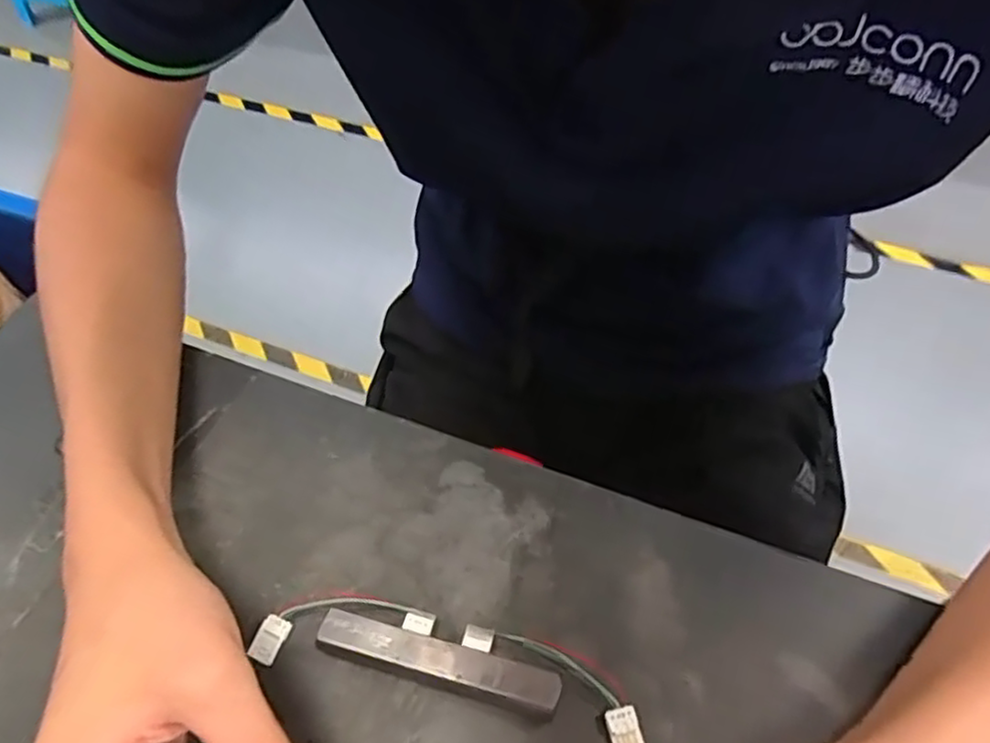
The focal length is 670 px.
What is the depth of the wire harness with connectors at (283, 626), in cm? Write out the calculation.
Opposite edges: (247, 654), (435, 616)
Physical span ≈ 8.0 cm
Span in the image = √((435 − 247)² + (654 − 616)²) = 192 px
Distance = focal length × physical span / span in the image = 670 × 8.0 / 192 = 27.9 cm
